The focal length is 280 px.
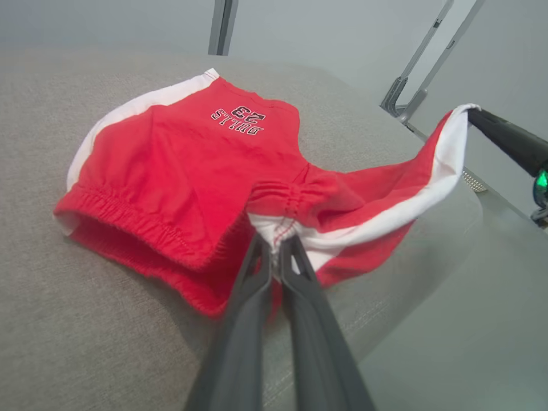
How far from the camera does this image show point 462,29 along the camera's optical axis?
1082 mm

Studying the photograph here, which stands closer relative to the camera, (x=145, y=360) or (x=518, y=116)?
(x=145, y=360)

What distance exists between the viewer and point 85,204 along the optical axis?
0.569 feet

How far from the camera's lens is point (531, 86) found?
0.898m

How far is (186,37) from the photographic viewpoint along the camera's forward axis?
2.351ft

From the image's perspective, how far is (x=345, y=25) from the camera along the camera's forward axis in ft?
3.144

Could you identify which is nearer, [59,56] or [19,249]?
[19,249]

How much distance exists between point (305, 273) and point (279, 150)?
236mm

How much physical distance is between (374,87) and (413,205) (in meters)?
1.322

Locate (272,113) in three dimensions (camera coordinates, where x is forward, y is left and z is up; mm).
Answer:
(362, 3, 117)

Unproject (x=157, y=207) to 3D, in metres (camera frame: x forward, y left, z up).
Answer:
(0.199, 0.082, -0.001)

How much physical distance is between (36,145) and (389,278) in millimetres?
334

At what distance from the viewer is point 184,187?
22.3 cm

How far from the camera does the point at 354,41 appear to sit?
1.030 metres

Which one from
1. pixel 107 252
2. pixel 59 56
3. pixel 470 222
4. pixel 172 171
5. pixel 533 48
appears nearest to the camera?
pixel 107 252

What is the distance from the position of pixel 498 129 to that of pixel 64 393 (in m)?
0.350

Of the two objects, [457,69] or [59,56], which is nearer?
[59,56]

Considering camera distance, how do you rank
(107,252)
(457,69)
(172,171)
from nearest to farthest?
(107,252) < (172,171) < (457,69)

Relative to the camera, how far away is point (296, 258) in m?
0.092

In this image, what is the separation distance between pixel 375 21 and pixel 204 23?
64.7 centimetres

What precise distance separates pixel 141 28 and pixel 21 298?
2.262 ft

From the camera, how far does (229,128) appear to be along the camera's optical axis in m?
0.303

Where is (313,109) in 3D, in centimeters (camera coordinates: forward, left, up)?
(45.9, -6.3, 15.5)
